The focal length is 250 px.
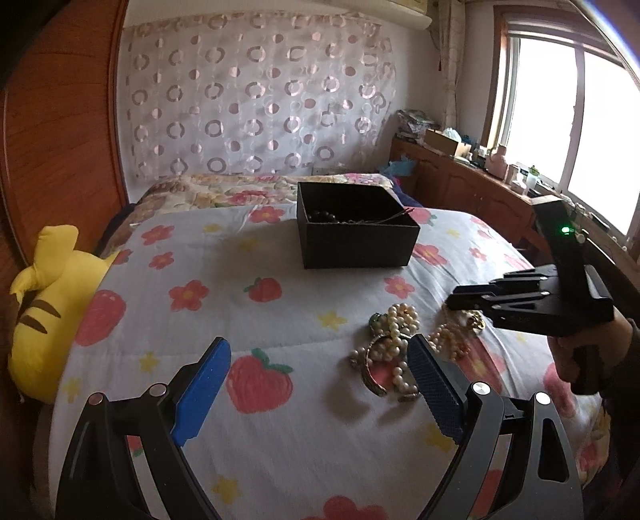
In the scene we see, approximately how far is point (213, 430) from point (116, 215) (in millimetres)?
1159

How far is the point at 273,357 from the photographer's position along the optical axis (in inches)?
7.08

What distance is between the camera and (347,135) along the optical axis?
187.7 cm

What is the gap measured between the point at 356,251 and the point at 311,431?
18.1 centimetres

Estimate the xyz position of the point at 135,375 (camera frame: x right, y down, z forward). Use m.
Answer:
(-0.147, 0.082, 0.142)

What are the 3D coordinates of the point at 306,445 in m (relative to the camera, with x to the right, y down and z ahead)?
(-0.009, 0.111, 0.128)

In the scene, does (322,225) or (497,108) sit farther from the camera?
(497,108)

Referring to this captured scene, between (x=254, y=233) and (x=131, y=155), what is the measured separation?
205.9cm

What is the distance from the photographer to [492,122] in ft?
4.304

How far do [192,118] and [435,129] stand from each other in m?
2.050

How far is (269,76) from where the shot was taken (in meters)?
1.417

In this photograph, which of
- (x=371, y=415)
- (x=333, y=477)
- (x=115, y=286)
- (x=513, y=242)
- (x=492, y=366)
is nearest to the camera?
(x=333, y=477)

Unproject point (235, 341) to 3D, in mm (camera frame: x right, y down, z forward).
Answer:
(-69, 56, 187)

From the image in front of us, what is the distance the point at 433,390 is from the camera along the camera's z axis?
78 mm

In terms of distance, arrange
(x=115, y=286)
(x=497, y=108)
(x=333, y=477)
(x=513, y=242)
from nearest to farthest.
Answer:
(x=333, y=477) → (x=115, y=286) → (x=513, y=242) → (x=497, y=108)

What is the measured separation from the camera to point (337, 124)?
5.919 ft

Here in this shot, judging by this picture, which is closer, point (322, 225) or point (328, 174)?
point (322, 225)

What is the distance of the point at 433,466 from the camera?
115mm

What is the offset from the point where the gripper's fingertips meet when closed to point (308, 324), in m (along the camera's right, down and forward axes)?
(-0.010, 0.010, 0.078)

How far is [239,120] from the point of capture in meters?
1.588

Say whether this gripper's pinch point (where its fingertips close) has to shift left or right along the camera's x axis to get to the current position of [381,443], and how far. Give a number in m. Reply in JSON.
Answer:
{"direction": "right", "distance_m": 0.041}

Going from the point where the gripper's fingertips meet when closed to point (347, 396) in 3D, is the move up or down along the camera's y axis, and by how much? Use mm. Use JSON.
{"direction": "down", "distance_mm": 54}

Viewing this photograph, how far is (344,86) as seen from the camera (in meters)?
1.590

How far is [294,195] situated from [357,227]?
94.9 centimetres

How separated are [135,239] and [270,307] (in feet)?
0.815

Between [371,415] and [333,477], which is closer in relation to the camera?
[333,477]

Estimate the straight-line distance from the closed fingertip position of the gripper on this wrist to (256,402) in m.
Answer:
0.072
